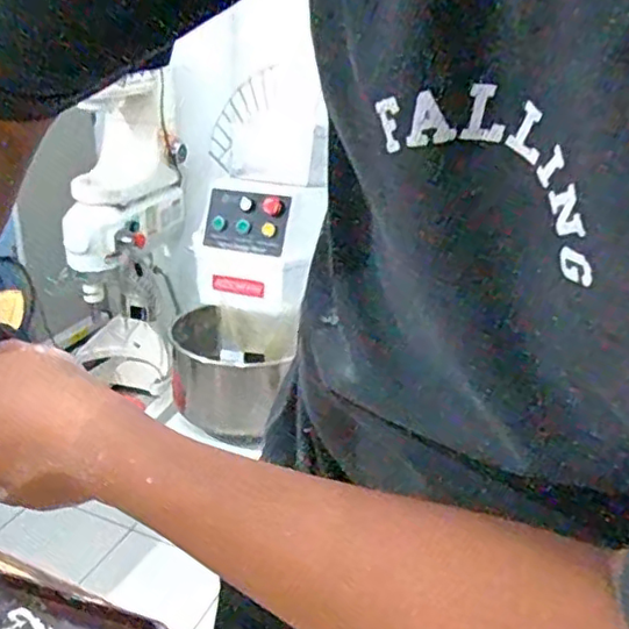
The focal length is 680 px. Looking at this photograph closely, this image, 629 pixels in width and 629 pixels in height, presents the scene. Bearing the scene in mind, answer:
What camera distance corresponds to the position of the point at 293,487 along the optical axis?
28.6 cm

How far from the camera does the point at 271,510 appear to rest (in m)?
0.280

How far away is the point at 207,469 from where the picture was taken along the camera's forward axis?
280 millimetres

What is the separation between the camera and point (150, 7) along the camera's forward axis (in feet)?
1.109

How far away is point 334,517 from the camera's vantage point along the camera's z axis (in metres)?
0.280

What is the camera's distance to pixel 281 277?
60.48 inches

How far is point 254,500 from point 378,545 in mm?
53

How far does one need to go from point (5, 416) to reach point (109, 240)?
1.498 meters

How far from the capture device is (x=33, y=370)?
0.316m

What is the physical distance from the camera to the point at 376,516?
0.280 m

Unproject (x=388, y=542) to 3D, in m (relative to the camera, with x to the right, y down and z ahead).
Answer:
(0.028, 0.092, 0.274)

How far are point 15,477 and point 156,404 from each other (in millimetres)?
1602

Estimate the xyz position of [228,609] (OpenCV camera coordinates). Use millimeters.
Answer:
(-81, 282, 619)

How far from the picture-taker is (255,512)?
0.914 ft

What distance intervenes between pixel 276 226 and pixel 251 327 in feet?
0.743

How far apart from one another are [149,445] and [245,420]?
4.338ft

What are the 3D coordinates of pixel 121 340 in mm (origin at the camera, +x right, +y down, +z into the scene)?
(-594, 82, 2020)
